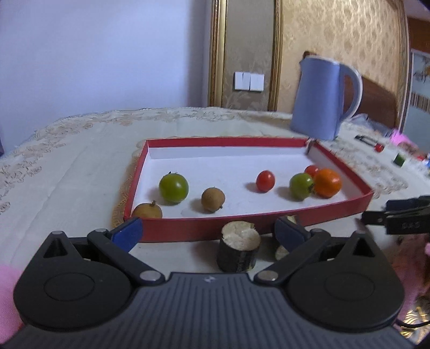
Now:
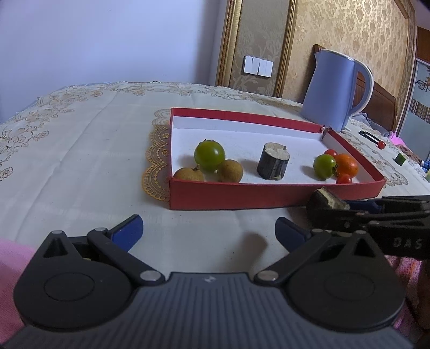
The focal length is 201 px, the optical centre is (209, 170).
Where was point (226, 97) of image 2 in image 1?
[212, 119]
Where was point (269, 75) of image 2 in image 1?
[261, 89]
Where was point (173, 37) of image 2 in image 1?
[162, 61]
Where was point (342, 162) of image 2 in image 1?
[321, 179]
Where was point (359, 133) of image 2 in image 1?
[355, 138]
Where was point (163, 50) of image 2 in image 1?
[153, 75]
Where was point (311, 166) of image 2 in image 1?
[288, 187]
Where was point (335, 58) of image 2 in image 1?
[319, 64]
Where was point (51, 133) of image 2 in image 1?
[43, 169]
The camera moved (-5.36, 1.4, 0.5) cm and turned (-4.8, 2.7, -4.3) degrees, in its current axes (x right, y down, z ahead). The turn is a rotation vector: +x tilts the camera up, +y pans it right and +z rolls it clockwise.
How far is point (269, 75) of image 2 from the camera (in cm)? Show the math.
Same point in image 1: (261, 89)
Lens distortion: too large to triangulate
Depth ~ 94.9 cm
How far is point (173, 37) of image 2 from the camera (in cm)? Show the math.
Same point in image 1: (162, 61)
Lens distortion: too large to triangulate
Depth ~ 78.2 cm
